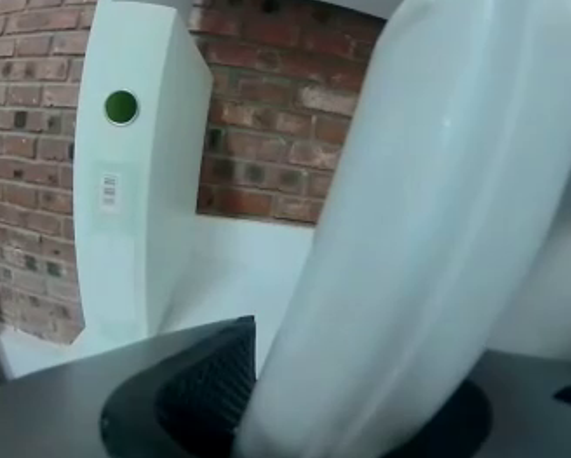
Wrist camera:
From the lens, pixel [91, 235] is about 8.2 inches away.
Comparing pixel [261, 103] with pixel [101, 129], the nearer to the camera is pixel [101, 129].
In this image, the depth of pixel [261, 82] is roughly 18.8 inches.
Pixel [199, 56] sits 10.5 inches from the camera.
